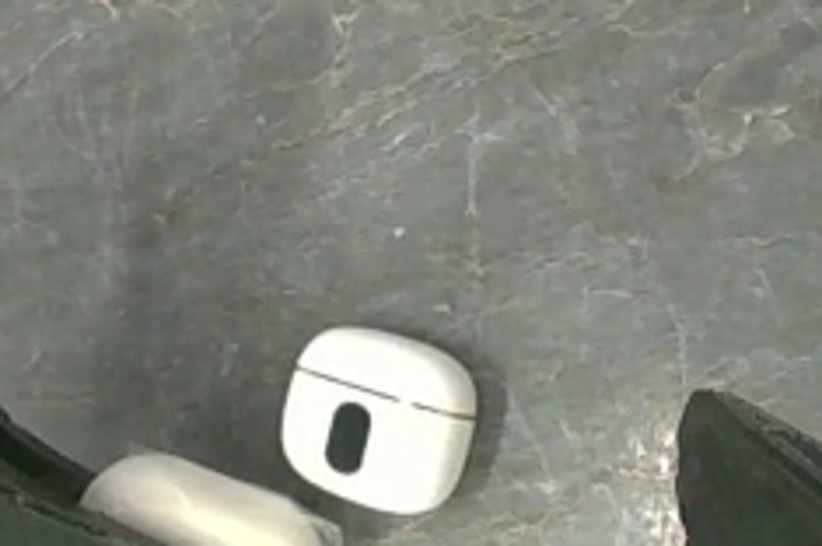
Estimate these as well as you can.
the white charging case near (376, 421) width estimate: 5.2 centimeters
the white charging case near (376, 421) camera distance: 35.4 centimeters
